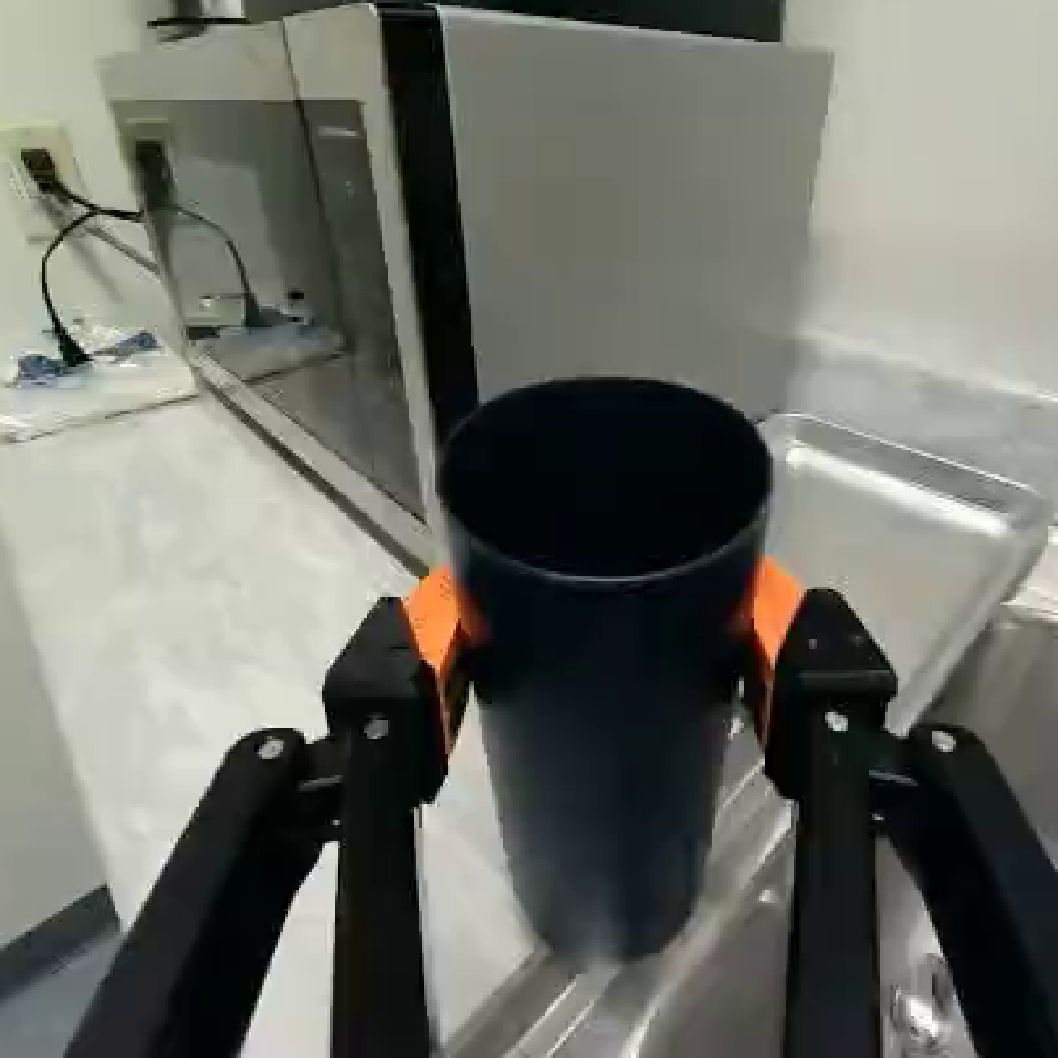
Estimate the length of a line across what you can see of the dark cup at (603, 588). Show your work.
Real size ≈ 17.8 cm
Endpoints: (603, 378), (603, 957)
Size in the image = 957 - 378 = 579 px
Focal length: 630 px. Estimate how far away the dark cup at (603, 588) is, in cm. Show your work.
Distance = focal length * real size / size in the image = 630 * 17.8 / 579 = 19.4 cm
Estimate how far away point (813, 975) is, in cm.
8.4
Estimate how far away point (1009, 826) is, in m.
0.103
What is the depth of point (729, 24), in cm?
40.7
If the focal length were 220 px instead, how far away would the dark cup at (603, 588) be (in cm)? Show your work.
Distance = focal length * real size / size in the image = 220 * 17.8 / 579 = 6.8 cm
